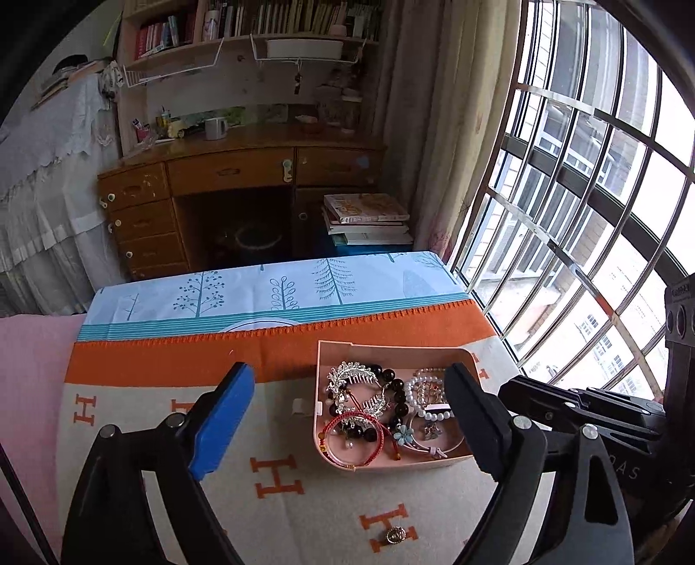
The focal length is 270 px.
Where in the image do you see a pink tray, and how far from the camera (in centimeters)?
[330, 348], 27.6 centimeters

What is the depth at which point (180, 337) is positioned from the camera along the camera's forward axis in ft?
0.997

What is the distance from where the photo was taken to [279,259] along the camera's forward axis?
1.225 metres

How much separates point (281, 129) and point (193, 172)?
450mm

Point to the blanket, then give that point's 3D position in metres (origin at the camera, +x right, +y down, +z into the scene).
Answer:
(282, 478), at (-0.061, 0.177, 0.208)

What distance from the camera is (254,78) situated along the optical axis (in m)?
0.956

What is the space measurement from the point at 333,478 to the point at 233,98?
153.0 centimetres

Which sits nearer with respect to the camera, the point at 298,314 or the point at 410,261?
the point at 298,314

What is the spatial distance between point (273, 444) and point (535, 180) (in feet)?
2.802

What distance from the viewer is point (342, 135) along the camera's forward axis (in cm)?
95.1

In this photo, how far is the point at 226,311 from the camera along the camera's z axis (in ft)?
1.140

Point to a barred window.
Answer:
(587,217)

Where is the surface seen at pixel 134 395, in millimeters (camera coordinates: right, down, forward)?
(-259, 123, 233)

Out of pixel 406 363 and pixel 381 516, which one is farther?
pixel 406 363

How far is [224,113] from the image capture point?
1046mm

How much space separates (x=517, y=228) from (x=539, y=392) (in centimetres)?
75.5

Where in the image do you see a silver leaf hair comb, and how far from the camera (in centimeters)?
(352, 376), 27.2 centimeters

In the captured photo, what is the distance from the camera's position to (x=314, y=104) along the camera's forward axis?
1.131m

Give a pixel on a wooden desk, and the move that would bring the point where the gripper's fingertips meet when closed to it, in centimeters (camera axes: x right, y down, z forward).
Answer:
(239, 174), offset (-38.8, -47.4, 72.0)

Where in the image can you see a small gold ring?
(394, 536)

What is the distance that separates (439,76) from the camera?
21.20 inches

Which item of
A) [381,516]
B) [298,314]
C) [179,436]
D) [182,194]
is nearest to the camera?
[179,436]

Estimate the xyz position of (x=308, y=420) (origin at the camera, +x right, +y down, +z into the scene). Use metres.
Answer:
(-0.039, 0.131, 0.257)
